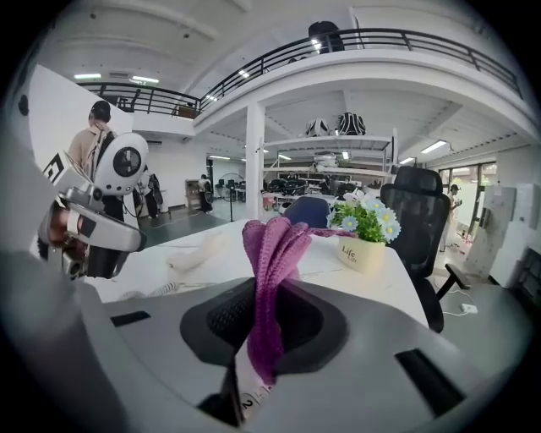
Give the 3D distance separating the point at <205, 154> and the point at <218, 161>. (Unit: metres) about 0.59 m
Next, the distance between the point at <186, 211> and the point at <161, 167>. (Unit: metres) about 1.76 m
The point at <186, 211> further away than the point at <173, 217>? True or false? true
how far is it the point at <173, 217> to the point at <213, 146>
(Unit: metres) about 3.16 m
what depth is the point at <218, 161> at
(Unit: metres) about 4.81 m
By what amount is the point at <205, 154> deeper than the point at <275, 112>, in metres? about 2.03 m
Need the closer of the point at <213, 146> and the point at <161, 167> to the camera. the point at <161, 167>
